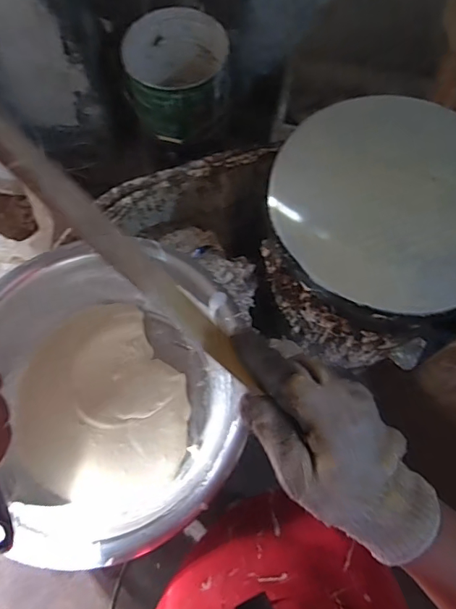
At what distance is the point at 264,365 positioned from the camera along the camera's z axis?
0.944 feet

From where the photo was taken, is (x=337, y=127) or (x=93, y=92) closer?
(x=337, y=127)

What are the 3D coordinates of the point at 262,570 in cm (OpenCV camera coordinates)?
(3.8, 30.1, 52.7)

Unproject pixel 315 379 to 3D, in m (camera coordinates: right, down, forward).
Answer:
(0.056, 0.048, 0.298)

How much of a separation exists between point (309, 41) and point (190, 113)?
0.54 meters

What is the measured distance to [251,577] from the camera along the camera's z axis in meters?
0.51

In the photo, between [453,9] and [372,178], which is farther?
[453,9]

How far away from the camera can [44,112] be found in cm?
159.8

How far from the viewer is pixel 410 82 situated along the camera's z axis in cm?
157.9

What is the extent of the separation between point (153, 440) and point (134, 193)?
0.50 m

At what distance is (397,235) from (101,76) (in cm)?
127.7

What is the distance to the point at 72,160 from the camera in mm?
1768

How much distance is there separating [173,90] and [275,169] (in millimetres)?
693

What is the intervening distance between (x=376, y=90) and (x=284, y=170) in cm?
115.4

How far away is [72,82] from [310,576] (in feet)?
5.13

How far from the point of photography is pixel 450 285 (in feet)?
2.21

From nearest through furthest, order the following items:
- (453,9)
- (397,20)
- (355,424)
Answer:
(355,424) < (453,9) < (397,20)

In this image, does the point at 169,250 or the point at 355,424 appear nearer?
the point at 355,424

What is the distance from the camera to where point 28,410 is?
0.84m

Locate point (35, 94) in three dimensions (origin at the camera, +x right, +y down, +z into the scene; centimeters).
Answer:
(-65.6, -71.5, 152.8)

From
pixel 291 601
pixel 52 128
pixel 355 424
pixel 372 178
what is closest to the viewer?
pixel 355 424

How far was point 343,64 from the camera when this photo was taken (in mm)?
1621

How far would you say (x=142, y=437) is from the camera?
2.731 feet
